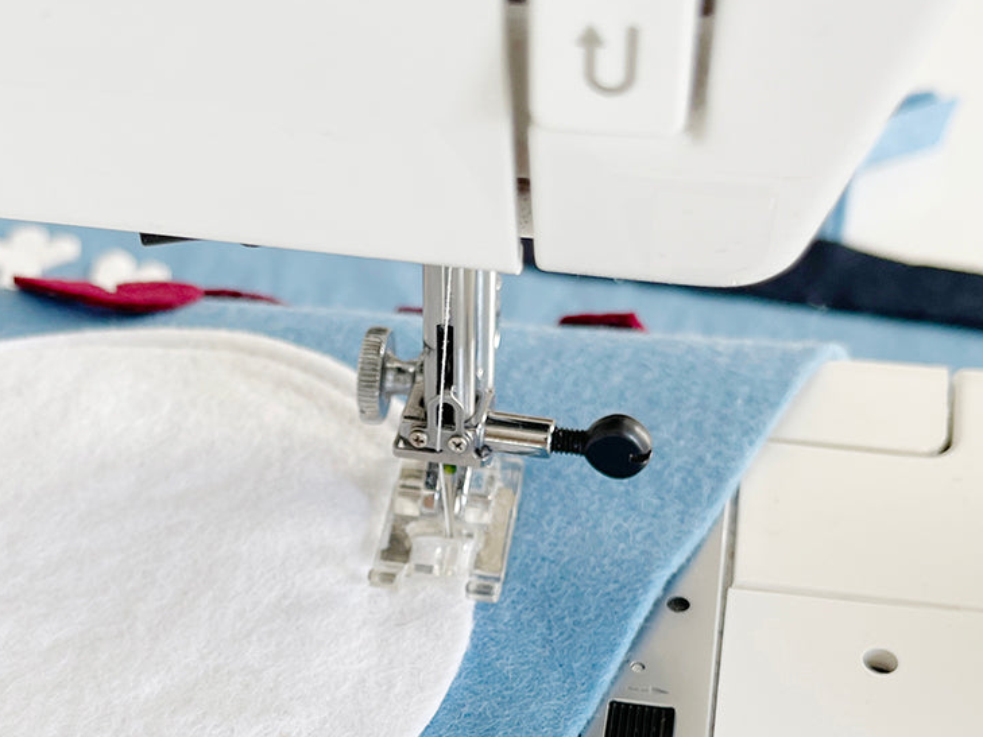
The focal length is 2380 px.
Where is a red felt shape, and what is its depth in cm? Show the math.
Location: (116, 295)
Opposite edges: (16, 290), (204, 295)
Size in the image = √((204 − 16)² + (295 − 290)²) = 188 px
Actual size ≈ 3.1 cm
Depth = focal length × actual size / size in the image = 2380 × 3.1 / 188 = 39.2 cm
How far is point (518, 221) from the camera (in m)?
0.275
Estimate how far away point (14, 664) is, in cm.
33.4
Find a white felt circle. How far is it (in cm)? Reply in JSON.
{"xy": [55, 596], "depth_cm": 34.2}
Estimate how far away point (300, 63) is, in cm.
25.9
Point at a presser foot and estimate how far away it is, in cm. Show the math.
Location: (451, 524)
Opposite edges: (370, 578), (523, 474)
Size in the image = √((523 − 370)² + (578 − 474)²) = 185 px
Actual size ≈ 2.7 cm
Depth = focal length × actual size / size in the image = 2380 × 2.7 / 185 = 34.7 cm
